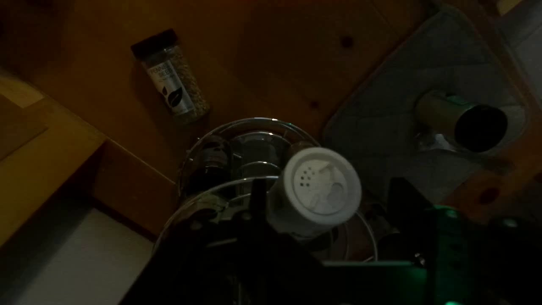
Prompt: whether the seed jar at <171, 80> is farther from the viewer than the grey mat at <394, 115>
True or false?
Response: False

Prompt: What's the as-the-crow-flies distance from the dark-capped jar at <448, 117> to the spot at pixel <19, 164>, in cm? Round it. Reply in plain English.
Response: I get 39 centimeters.

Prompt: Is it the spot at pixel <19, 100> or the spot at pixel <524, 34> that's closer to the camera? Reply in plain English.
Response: The spot at pixel <19, 100> is nearer.

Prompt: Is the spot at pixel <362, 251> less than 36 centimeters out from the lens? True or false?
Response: False

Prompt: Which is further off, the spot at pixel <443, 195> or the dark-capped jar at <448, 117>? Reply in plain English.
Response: The spot at pixel <443, 195> is the more distant one.

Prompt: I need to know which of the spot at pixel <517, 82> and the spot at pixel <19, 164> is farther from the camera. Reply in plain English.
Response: That's the spot at pixel <517, 82>.

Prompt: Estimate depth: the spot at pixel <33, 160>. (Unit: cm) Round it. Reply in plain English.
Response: I'd estimate 27 centimeters.

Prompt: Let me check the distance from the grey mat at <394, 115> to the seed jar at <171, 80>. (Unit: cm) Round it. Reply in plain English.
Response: About 26 centimeters.

